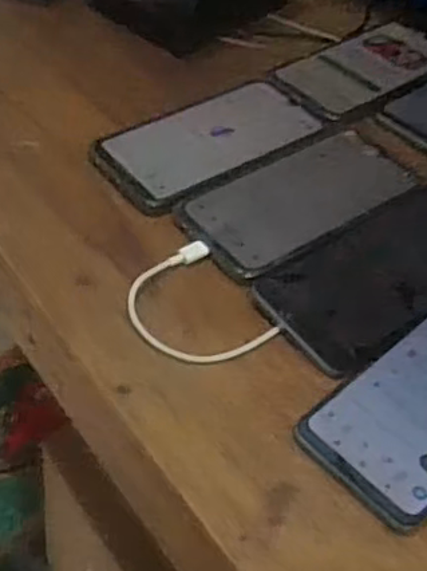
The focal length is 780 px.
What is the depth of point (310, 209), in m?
0.53
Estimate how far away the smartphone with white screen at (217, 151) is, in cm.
56.5
